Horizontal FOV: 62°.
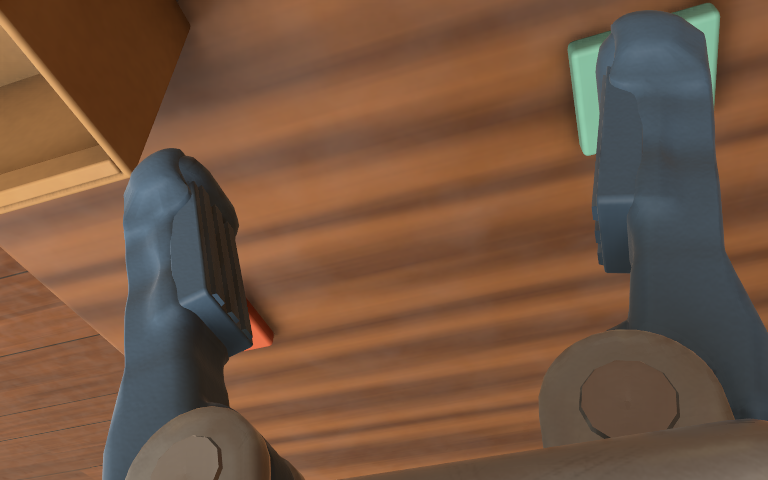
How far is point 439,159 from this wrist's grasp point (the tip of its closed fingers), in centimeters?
21.5

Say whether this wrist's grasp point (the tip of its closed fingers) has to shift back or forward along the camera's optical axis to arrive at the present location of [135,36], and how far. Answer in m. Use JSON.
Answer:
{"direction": "forward", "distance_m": 0.108}

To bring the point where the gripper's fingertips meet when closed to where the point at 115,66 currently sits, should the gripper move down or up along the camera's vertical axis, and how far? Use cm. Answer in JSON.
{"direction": "up", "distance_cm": 3.7}

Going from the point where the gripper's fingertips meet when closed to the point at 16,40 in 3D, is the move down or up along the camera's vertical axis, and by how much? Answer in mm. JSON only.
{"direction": "up", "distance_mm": 33}

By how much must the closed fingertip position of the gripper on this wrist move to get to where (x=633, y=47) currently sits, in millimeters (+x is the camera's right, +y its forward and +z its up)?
(35, -25, 8)

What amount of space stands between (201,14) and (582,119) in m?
0.180

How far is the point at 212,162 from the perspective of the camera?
0.332m

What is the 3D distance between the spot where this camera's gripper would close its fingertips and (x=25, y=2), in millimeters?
125

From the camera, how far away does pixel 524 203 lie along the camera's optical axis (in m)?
0.358

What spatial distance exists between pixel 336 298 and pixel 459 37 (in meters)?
0.197

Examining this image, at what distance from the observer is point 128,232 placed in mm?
113

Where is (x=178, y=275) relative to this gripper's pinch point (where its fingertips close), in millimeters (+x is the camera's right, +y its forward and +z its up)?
(-35, -21, -26)

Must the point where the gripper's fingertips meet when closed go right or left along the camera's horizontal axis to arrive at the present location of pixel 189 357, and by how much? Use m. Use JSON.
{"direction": "left", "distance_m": 0.030}

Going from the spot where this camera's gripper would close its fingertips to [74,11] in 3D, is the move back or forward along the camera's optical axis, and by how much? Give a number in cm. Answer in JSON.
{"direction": "forward", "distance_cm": 7.6}

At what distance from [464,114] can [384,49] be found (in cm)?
5.3

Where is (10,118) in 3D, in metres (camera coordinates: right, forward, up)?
(-0.156, 0.265, 0.051)

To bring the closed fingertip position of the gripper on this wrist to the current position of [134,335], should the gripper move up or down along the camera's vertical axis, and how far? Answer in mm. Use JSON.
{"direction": "down", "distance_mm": 35}

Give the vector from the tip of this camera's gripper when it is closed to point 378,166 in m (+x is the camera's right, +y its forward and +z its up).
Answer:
(-0.005, 0.215, 0.018)

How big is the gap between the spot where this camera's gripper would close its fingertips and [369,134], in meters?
0.202

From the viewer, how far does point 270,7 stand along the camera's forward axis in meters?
0.271
